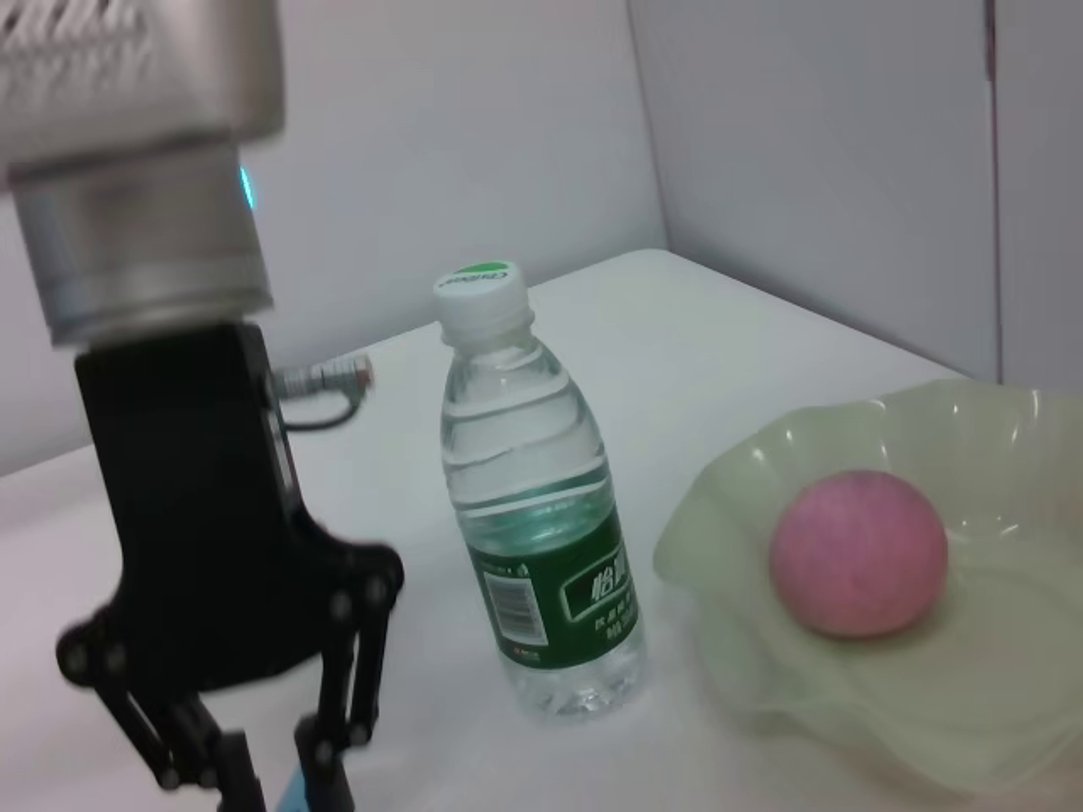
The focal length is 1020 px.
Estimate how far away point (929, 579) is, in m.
0.388
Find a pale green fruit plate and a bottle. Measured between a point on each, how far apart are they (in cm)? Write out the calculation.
Pale green fruit plate: at (880, 650), depth ≈ 40.1 cm
Bottle: at (533, 542), depth ≈ 36.5 cm
Offset in the image plane ≈ 14.2 cm
Depth offset = 40.1 - 36.5 = 3.6 cm
Total distance = √(offset in the image plane² + depth offset²) = √(14.2² + 3.6²) = 14.6 cm
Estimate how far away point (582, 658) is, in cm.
38.9
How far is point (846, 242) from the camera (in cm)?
65.0
